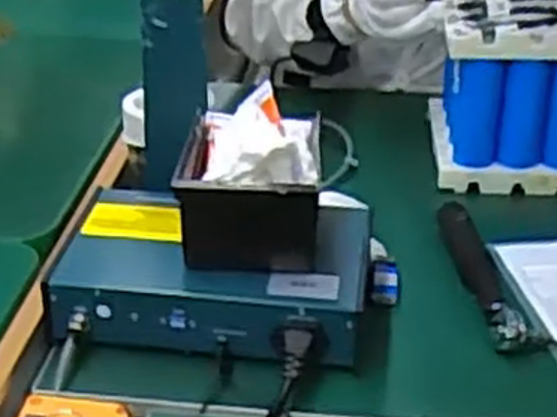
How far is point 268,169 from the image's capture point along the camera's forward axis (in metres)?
0.74

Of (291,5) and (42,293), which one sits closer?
(42,293)

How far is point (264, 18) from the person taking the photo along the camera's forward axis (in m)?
1.16

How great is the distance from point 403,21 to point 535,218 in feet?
0.74

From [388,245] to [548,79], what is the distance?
0.719 ft

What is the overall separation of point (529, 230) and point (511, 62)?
170 mm

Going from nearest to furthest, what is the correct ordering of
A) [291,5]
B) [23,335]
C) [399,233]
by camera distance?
[23,335], [399,233], [291,5]

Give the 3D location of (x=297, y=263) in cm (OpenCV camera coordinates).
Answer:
(1.4, 4.0, 74.1)

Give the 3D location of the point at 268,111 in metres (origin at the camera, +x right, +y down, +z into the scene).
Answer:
(-0.008, -0.077, 0.805)

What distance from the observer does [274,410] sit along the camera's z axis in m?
0.69

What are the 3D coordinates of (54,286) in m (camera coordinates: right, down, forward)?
(-0.163, 0.057, 0.732)

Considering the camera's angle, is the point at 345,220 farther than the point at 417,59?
No

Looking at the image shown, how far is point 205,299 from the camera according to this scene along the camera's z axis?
2.367 ft

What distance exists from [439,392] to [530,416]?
0.206 feet

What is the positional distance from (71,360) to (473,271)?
0.33 metres

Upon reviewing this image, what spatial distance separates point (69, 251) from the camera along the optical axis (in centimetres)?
76.7

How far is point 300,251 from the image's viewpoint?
0.74 m

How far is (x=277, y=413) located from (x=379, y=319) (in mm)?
136

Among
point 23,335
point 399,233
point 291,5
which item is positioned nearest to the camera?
point 23,335

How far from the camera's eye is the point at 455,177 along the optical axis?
3.195 feet

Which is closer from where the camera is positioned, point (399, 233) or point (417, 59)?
point (399, 233)

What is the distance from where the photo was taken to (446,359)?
0.74 m

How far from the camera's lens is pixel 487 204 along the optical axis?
0.98 meters
